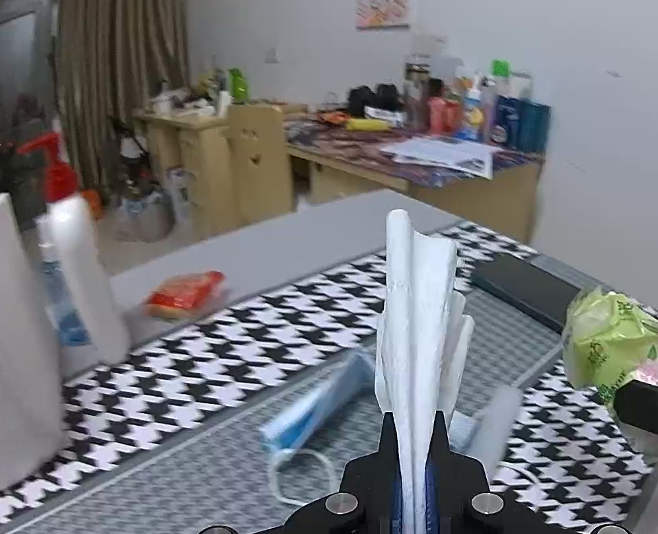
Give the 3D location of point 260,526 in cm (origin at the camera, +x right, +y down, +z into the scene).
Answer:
(-4.5, 14.2, 19.4)

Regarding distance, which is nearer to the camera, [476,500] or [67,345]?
[476,500]

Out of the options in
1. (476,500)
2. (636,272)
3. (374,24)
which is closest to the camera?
(476,500)

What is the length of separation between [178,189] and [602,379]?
2586mm

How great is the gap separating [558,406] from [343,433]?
0.523ft

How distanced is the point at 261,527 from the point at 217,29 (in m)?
3.17

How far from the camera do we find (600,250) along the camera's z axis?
3.171 feet

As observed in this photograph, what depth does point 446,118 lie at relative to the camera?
1127mm

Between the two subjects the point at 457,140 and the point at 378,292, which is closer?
the point at 378,292

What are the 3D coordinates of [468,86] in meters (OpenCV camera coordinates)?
(0.391, -0.559, 1.098)

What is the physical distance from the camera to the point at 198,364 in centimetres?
31.8

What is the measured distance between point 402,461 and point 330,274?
34.7cm

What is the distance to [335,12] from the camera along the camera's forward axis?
5.129 feet

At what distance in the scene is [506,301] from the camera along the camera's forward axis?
0.37 meters

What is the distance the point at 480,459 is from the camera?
0.694ft

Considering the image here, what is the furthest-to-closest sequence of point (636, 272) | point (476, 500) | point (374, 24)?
point (374, 24)
point (636, 272)
point (476, 500)

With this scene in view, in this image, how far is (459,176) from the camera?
0.77 m

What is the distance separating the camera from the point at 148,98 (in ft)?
10.39

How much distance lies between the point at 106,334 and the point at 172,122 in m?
1.96

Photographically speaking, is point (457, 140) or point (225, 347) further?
point (457, 140)

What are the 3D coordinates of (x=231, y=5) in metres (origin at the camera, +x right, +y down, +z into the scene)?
(-0.750, -1.781, 2.314)

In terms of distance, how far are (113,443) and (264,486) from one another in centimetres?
12.4

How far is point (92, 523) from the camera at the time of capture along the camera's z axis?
0.621 ft
